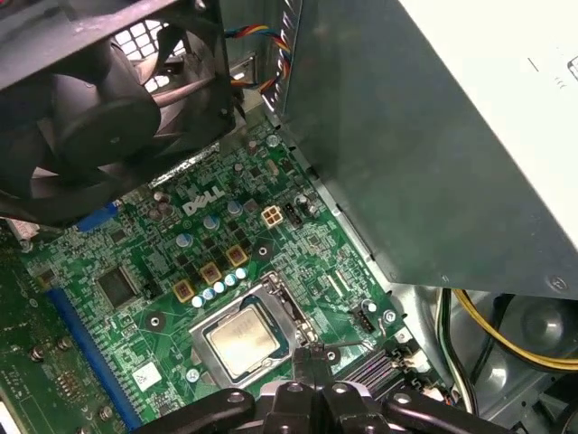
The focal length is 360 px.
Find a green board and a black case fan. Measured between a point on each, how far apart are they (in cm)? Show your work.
Green board: pixel (313, 257), depth ≈ 22.3 cm
Black case fan: pixel (87, 135), depth ≈ 11.4 cm
Gap in the image plane ≈ 9.4 cm
Depth gap = 22.3 − 11.4 = 10.9 cm
Distance = √(gap in the image plane² + depth gap²) = √(9.4² + 10.9²) = 14.4 cm
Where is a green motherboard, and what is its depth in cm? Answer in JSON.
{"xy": [219, 267], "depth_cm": 21.5}
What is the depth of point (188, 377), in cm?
20.4
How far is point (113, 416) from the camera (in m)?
0.183
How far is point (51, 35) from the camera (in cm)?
8.0
